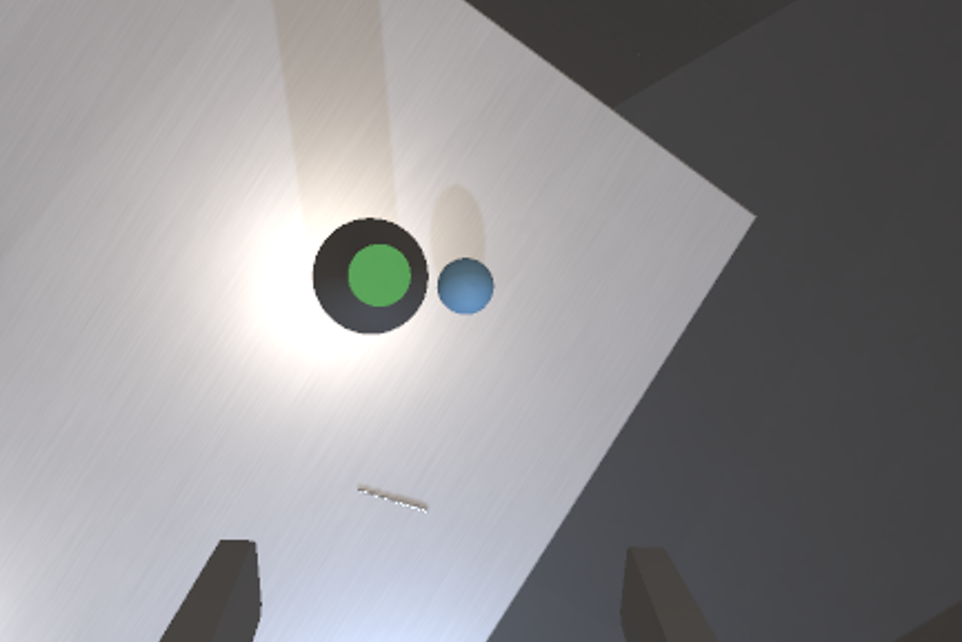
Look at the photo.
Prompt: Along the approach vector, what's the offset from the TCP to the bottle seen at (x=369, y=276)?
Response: 26cm forward.

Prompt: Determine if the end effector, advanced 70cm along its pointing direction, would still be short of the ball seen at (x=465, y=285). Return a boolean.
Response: false

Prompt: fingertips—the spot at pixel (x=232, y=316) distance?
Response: Something like 44cm.

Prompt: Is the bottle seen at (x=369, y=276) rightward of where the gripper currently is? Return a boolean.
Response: false

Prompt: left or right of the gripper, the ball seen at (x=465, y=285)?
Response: I'm going with right.

